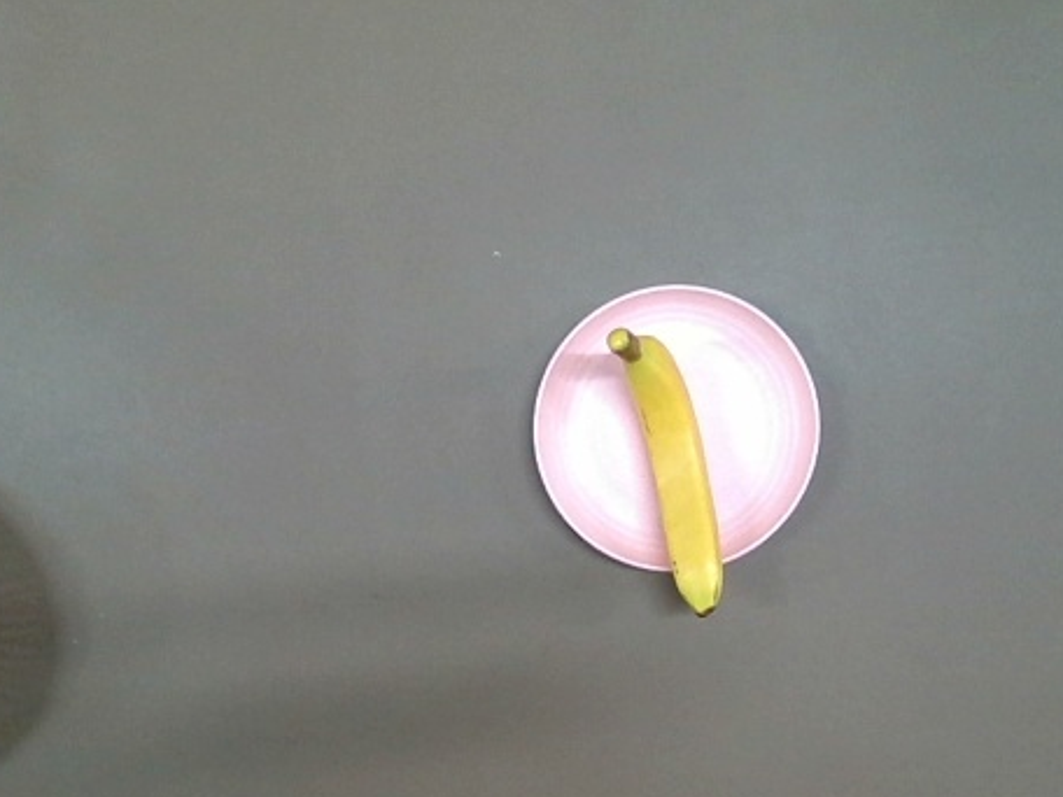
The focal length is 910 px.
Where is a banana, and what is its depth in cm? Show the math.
Position in the image: (686, 499)
Endpoints: (639, 337), (715, 603)
Apparent span = sqrt((715 - 639)**2 + (603 - 337)**2) = 277 px
Actual span ~ 19.1 cm
Distance = focal length * actual span / apparent span = 910 * 19.1 / 277 = 62.7 cm
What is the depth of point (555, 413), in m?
0.633
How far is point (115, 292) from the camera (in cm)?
64.8
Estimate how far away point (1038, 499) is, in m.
0.645
